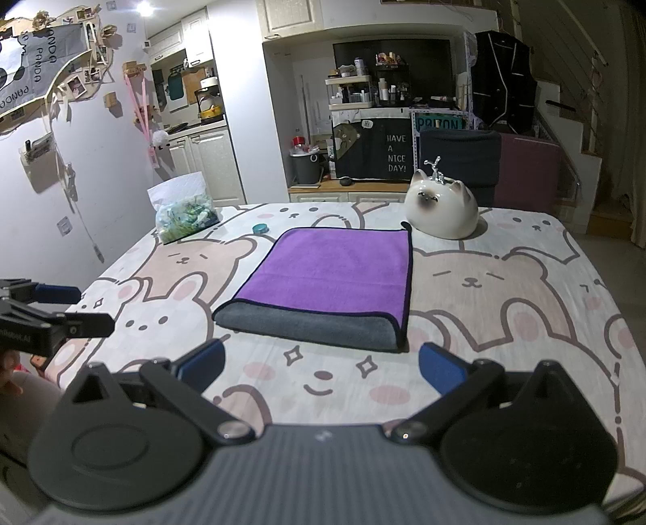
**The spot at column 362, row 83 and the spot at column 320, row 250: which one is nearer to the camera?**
The spot at column 320, row 250.

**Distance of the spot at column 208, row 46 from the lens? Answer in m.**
1.79 metres.

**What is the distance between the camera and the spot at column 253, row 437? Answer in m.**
0.06 metres.

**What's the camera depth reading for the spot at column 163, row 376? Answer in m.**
0.08 metres.

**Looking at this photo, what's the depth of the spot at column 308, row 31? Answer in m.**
1.57 metres.

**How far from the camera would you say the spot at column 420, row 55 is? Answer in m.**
1.80 metres.

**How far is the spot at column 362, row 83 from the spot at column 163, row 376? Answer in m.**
2.34 metres.

